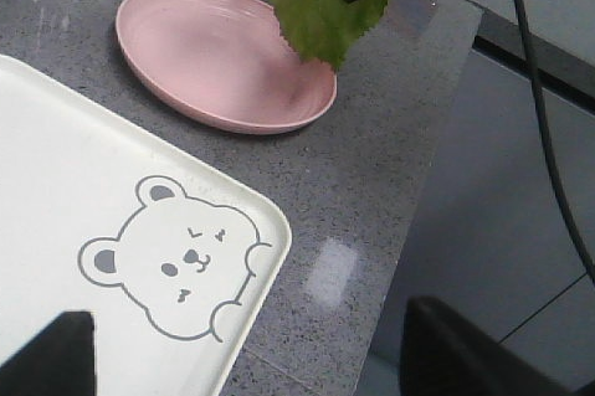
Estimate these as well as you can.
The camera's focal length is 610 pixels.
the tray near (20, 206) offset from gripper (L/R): 5.1 inches to the left
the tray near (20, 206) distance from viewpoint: 14.8 inches
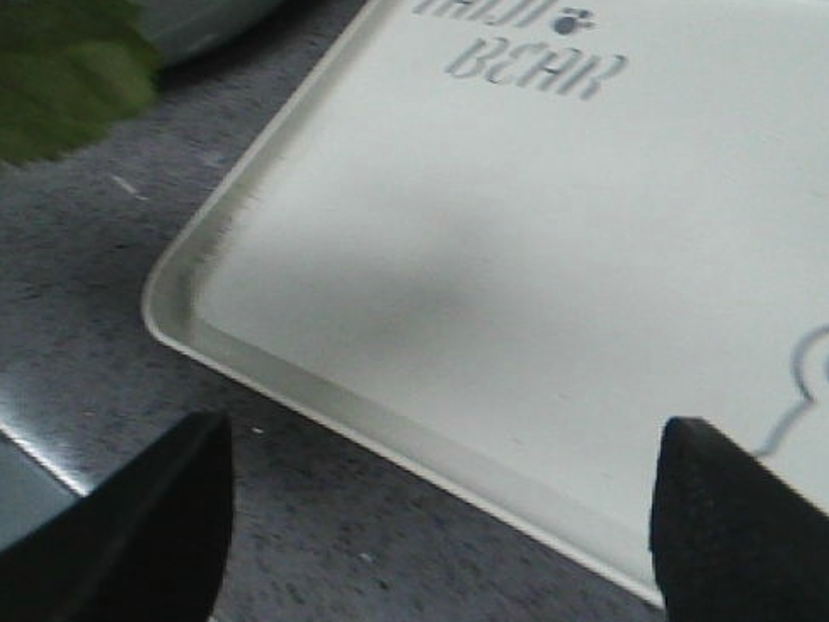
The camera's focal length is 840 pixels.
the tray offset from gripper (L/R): 2.1 inches to the right
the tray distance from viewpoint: 13.3 inches
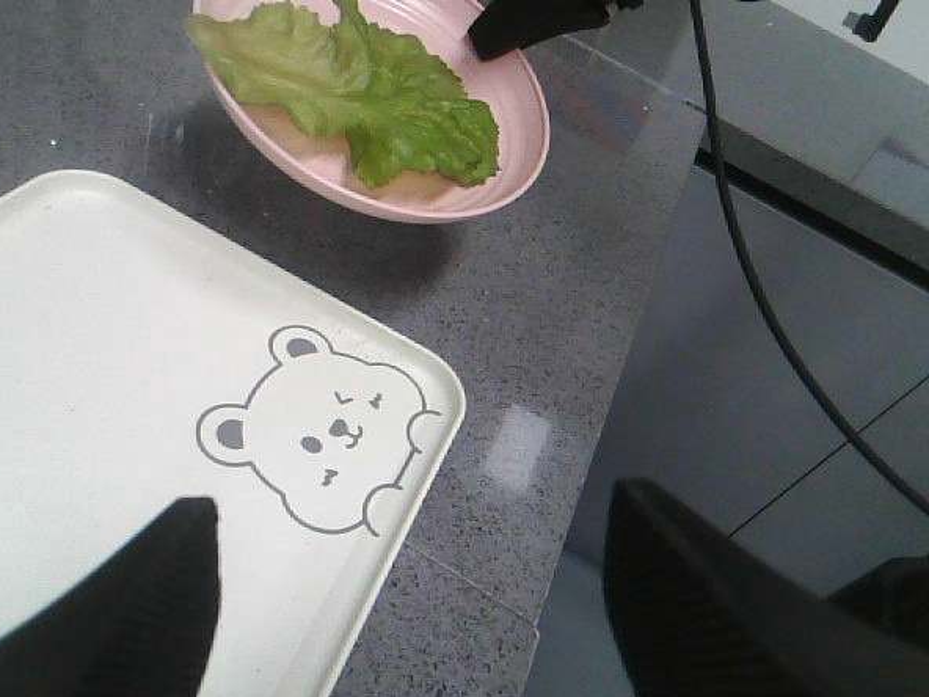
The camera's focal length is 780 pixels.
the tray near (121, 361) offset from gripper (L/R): 5.1 inches to the left
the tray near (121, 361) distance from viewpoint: 14.4 inches
